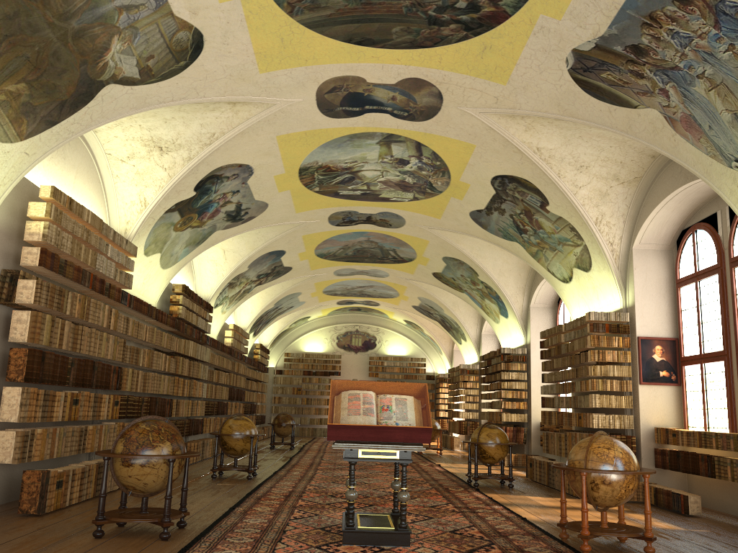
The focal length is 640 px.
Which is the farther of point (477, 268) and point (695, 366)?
point (477, 268)

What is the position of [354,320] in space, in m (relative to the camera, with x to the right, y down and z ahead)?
(-0.86, 1.94, 39.22)

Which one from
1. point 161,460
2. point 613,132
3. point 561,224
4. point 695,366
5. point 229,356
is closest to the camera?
point 161,460

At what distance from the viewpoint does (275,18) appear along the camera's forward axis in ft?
31.3

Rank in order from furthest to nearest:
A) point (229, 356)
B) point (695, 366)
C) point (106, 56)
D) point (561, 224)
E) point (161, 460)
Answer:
point (229, 356), point (561, 224), point (695, 366), point (106, 56), point (161, 460)

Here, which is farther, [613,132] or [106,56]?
[613,132]

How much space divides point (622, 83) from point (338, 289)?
74.6 ft

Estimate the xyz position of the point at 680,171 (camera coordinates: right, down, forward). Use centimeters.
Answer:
(579, -219, 1187)

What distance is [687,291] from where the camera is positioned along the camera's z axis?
13176 millimetres

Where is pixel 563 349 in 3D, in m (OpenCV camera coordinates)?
(4.61, 1.43, 15.16)

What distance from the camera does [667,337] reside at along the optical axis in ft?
44.2

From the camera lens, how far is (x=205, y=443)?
62.1ft

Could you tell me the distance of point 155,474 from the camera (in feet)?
25.4

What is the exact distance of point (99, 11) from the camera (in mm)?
8108

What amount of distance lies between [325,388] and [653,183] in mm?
27262

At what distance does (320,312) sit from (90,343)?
26.1 metres

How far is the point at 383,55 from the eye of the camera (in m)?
10.8

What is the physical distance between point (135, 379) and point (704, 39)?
11950 millimetres

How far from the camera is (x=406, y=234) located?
21119 mm

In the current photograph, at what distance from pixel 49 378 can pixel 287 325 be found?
27.0 m

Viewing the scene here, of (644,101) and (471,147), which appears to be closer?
(644,101)

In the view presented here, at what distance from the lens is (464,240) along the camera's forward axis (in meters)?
20.2

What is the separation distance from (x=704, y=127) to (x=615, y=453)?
487 centimetres
